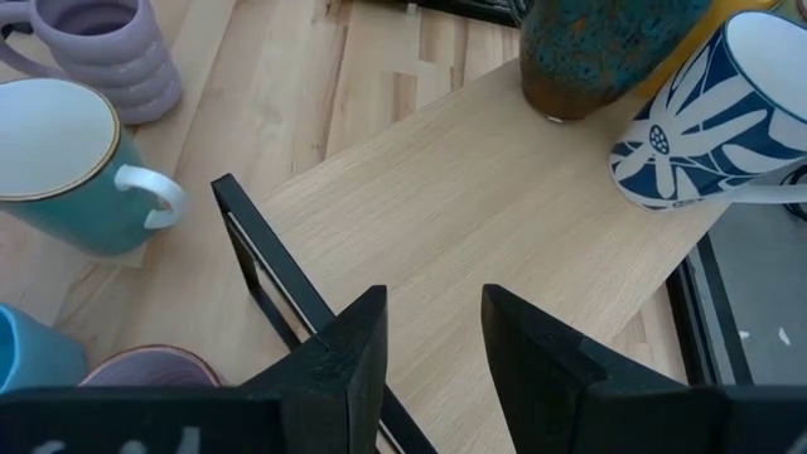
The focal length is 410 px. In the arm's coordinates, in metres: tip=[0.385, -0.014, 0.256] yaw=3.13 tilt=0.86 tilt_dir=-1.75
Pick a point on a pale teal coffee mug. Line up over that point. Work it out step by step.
Pale teal coffee mug: pixel (80, 188)
Spot straight below the gripper: (351, 397)
Offset right in the picture: about -0.187 m
Offset up in the picture: about 0.106 m
Picture right, in the arm's axes = (cos(yaw), sin(yaw)) = (cos(3.13), sin(3.13)) = (-1.000, 0.012)
Picture up, in the arm's axes = (-sin(yaw), cos(yaw)) = (-0.012, -1.000)
Move = offset right * picture right + offset up * picture up = -0.187 * (-1.000, 0.012) + 0.106 * (-0.012, -1.000) = (0.186, -0.108) m
New position = tip + move = (0.385, -0.014) + (0.186, -0.108) = (0.571, -0.122) m
Length of the move = sqrt(0.186^2 + (-0.108)^2) = 0.215 m
Lined up before moving (within 0.02 m)? 0.215 >= 0.02, so no
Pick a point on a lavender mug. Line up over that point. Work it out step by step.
Lavender mug: pixel (102, 37)
Spot straight below the gripper: (351, 397)
Offset right in the picture: about -0.218 m
Offset up in the picture: about 0.241 m
Picture right, in the arm's axes = (cos(yaw), sin(yaw)) = (cos(3.13), sin(3.13)) = (-1.000, 0.012)
Picture up, in the arm's axes = (-sin(yaw), cos(yaw)) = (-0.012, -1.000)
Move = offset right * picture right + offset up * picture up = -0.218 * (-1.000, 0.012) + 0.241 * (-0.012, -1.000) = (0.215, -0.244) m
New position = tip + move = (0.385, -0.014) + (0.215, -0.244) = (0.600, -0.258) m
Length of the move = sqrt(0.215^2 + (-0.244)^2) = 0.325 m
Lined up before moving (within 0.02 m)? 0.325 >= 0.02, so no
